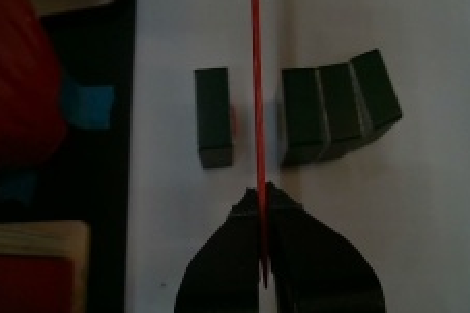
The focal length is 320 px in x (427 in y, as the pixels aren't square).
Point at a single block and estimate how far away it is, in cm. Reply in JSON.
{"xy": [212, 115], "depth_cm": 17.4}
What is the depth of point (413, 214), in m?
0.203
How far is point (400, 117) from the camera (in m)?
0.174
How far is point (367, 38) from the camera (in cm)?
22.3
